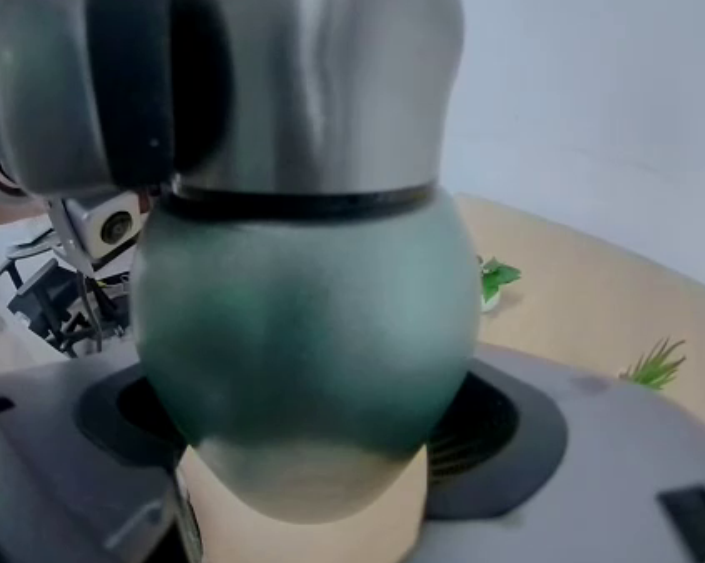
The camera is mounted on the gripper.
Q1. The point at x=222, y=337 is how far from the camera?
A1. 4.8 centimeters

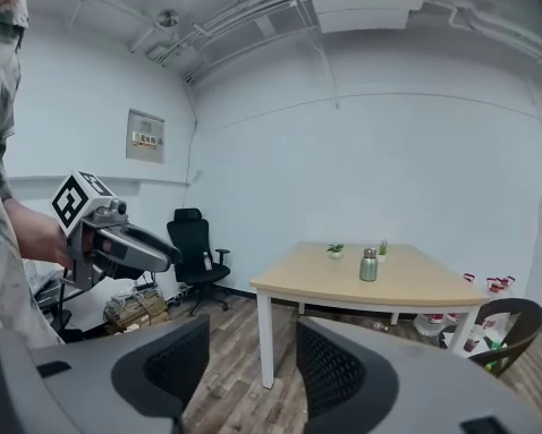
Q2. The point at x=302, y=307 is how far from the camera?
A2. 172.4 centimeters

